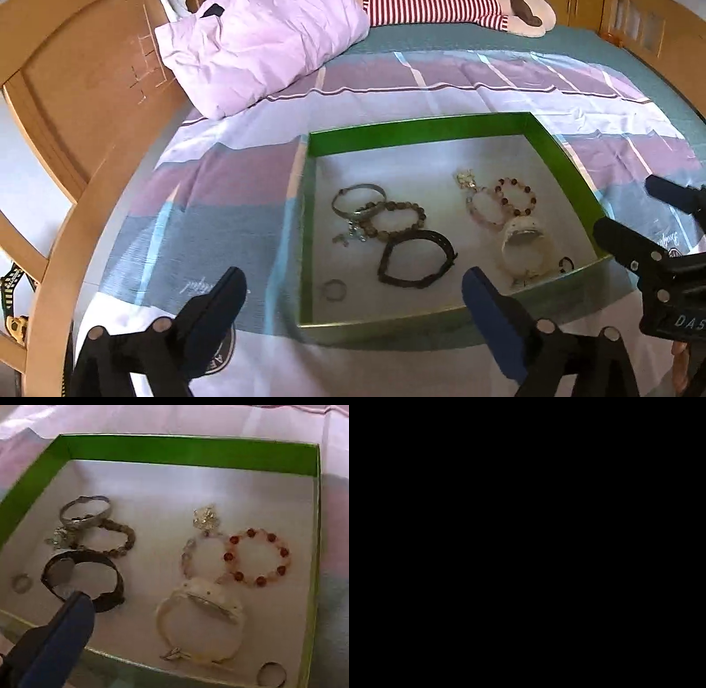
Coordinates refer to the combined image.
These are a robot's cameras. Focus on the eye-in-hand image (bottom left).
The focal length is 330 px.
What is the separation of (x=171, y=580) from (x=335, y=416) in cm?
32.9

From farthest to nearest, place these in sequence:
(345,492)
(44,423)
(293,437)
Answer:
(44,423) → (293,437) → (345,492)

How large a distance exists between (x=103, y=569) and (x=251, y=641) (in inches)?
5.83

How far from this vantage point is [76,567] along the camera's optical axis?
0.307m

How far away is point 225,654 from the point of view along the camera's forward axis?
0.741 ft

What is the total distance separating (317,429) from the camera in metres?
0.378

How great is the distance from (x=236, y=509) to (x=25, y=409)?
22.15 inches

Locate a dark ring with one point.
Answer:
(271,675)

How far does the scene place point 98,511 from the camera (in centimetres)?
35.1

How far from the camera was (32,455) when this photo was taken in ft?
1.534

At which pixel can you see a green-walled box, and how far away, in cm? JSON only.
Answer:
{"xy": [183, 452], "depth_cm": 30.0}

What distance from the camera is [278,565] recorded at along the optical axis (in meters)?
0.263

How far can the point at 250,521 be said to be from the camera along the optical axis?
0.986ft

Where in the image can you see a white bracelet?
(199, 621)

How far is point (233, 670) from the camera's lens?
0.713 ft

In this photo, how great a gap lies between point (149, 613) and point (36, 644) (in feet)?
0.603

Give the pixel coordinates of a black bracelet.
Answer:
(85, 573)

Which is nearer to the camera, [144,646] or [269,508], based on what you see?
[144,646]

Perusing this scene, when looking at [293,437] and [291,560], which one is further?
[293,437]

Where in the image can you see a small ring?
[22, 582]

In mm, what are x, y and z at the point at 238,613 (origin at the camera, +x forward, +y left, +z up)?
(216, -42, -47)

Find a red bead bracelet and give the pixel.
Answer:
[257, 558]

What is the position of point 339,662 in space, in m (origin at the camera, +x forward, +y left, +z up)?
(0.201, -0.113, -0.087)
